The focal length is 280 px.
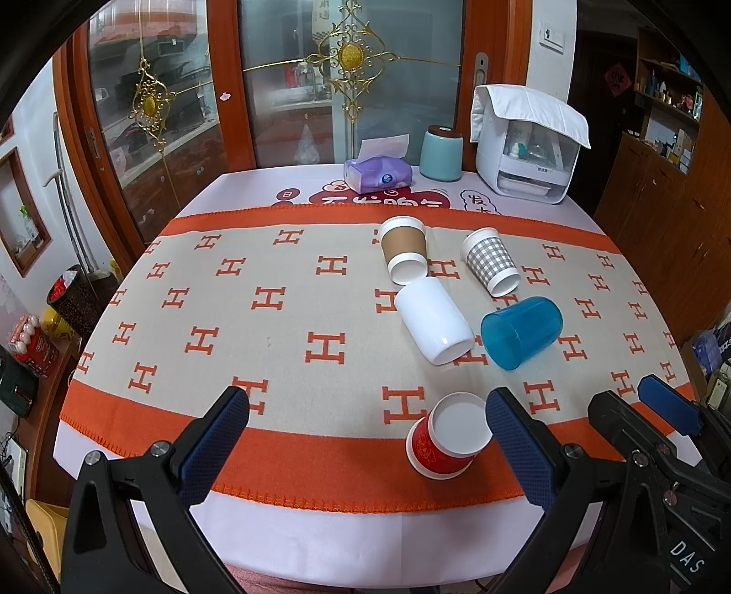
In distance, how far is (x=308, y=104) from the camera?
622 mm

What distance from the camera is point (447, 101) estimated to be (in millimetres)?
609

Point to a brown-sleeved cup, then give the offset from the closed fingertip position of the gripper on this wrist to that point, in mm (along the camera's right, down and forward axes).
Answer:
[405,249], offset (55, -116, 240)

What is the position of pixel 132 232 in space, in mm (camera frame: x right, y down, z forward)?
(-1037, -348, 904)

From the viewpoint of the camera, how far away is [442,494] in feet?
0.72

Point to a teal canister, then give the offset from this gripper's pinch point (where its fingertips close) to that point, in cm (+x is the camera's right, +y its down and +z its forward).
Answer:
(441,153), offset (19.0, -41.8, 46.5)

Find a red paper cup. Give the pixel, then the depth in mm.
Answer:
(446, 439), 189 mm

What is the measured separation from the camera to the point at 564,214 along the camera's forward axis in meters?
0.59

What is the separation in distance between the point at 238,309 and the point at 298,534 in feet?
0.97

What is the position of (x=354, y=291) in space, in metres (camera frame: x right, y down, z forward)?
(-0.013, -0.026, 0.391)

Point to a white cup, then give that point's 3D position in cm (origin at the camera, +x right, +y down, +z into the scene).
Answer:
[434, 325], at (7.5, 1.6, 29.1)

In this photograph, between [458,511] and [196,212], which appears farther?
[196,212]

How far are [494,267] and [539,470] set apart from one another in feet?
1.11

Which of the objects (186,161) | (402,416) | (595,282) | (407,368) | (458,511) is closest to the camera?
(458,511)

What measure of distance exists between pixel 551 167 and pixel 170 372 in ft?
2.90

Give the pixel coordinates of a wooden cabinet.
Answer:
(663, 206)

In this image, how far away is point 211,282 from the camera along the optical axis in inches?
16.01

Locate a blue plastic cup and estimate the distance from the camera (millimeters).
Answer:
[521,331], 272 millimeters

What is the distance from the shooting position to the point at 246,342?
13.14 inches

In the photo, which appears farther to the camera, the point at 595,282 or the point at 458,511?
the point at 595,282

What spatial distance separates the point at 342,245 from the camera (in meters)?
0.46

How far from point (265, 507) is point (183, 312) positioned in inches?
11.86

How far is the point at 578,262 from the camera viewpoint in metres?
0.45
